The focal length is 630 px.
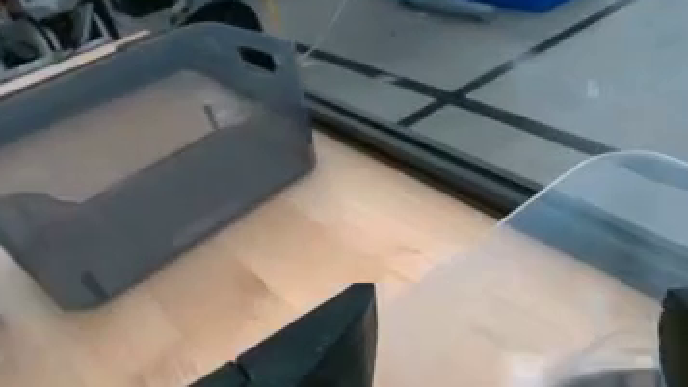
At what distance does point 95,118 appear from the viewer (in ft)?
1.739

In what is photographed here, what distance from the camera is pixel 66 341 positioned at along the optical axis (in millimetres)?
346

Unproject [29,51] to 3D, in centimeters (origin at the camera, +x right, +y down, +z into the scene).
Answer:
(-93.8, -43.4, 209.4)

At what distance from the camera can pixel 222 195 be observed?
15.12 inches

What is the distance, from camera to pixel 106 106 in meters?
0.535

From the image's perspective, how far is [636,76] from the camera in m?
2.074

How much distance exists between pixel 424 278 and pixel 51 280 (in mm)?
191

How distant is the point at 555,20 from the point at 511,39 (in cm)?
25.5

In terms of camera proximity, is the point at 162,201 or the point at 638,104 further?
the point at 638,104

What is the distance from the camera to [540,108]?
2.039 meters

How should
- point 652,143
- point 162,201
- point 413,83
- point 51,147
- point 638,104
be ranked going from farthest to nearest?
point 413,83 > point 638,104 > point 652,143 > point 51,147 > point 162,201

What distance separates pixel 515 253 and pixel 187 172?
186 millimetres

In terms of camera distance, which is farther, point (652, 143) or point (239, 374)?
point (652, 143)

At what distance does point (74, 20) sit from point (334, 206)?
1.971 meters

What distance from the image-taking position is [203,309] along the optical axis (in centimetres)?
33.9

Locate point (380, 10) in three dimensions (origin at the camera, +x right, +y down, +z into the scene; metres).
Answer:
(0.198, -0.934, 3.220)

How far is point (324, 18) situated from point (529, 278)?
3.183m

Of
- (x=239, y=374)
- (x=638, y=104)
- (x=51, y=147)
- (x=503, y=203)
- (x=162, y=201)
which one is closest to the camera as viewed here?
(x=239, y=374)

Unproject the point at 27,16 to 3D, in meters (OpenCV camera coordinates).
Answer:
(-0.915, -0.523, 2.031)

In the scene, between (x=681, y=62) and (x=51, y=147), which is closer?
(x=51, y=147)

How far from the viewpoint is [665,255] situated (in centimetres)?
22.8

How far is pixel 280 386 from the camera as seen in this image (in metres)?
0.071

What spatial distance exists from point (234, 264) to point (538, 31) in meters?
2.473
